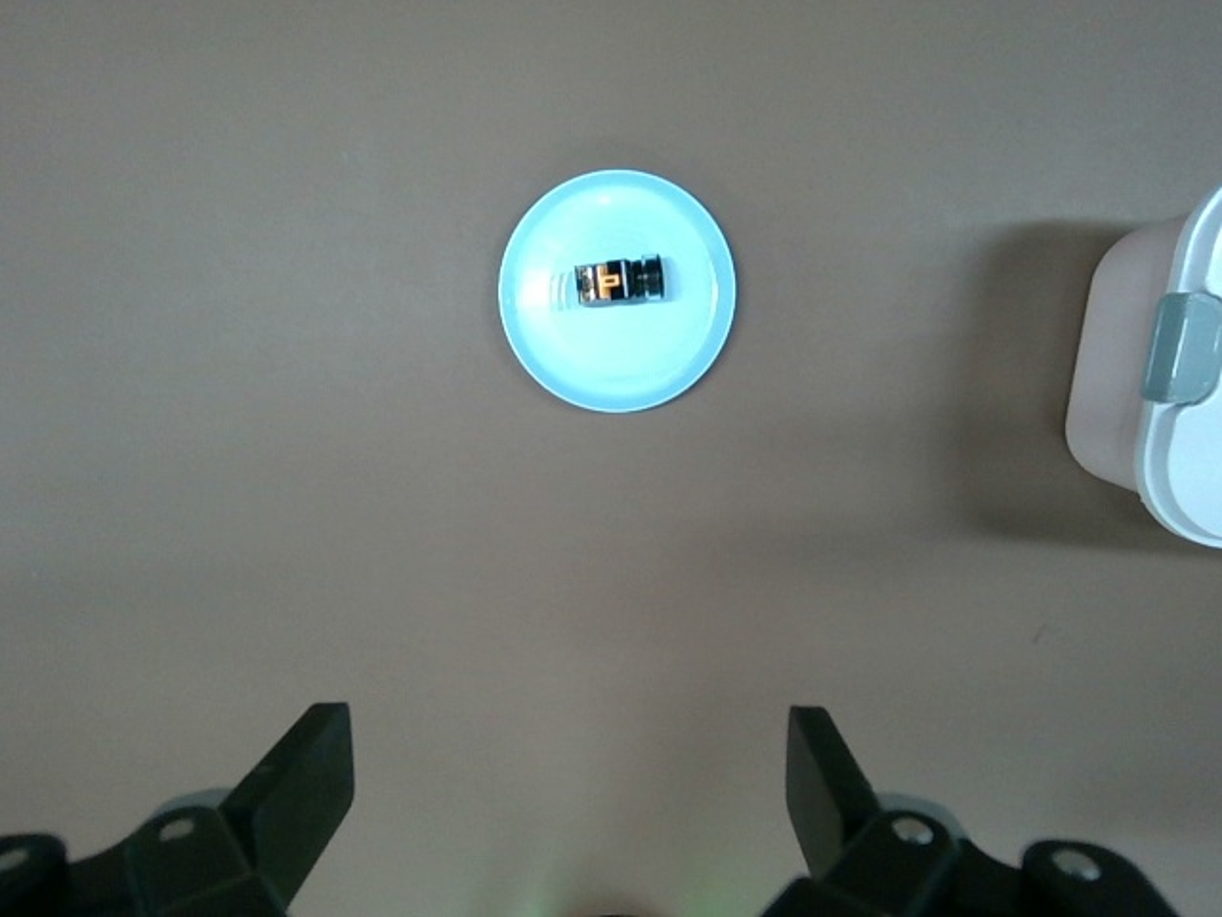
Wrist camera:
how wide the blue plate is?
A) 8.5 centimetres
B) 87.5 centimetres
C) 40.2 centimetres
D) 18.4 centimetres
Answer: D
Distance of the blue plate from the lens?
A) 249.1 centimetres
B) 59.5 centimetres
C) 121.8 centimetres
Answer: B
